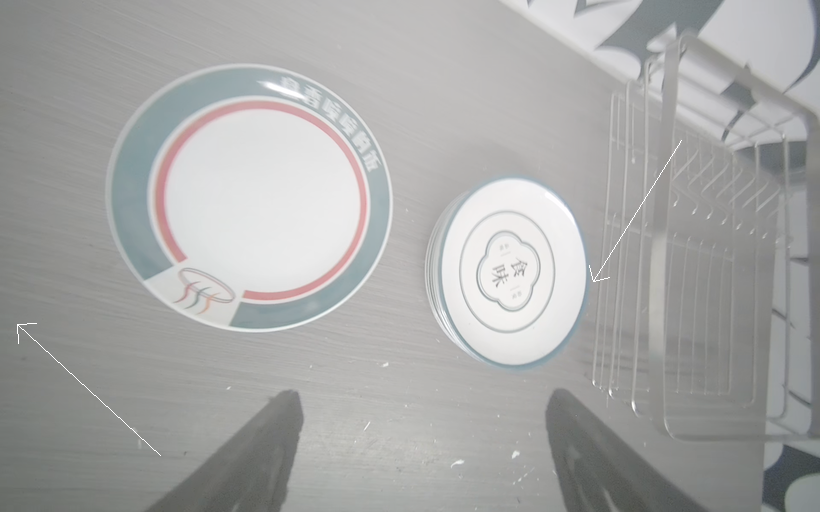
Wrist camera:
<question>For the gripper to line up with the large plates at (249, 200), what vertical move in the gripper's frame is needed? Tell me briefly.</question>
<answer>Around 1.0 cm up, I think.</answer>
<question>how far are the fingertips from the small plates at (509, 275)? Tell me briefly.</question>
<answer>Estimated at 24.2 cm.</answer>
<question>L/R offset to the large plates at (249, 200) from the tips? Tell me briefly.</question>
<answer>Looks like 14.3 cm left.</answer>
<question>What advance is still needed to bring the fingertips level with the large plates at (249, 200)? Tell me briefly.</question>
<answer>Roughly 17.3 cm ahead of the tips.</answer>
